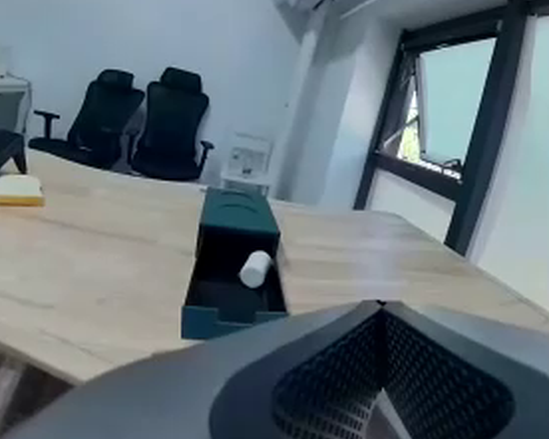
Farther one, point (412, 94) or the white cylinder at (257, 273)?
point (412, 94)
What's the distance between the box at (235, 235) and the white cylinder at (257, 273), in m?
0.11 m
Is point (106, 146) more in the foreground than the box at (235, 235)? Reply YES or NO.
NO
Give the depth of point (275, 64) relative to the camera. Use m.
2.70 m
From where the camera stands, is point (472, 46) or point (319, 20) closer?
point (472, 46)
How distant is point (106, 146) from point (412, 94), in m?
2.31 m
